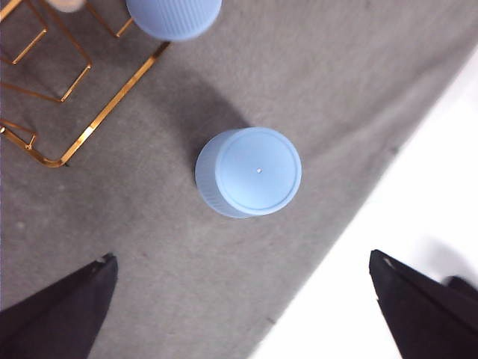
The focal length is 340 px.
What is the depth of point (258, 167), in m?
0.216
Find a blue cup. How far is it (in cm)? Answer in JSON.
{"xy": [248, 167], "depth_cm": 21.5}
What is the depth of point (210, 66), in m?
0.342
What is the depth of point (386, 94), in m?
0.366
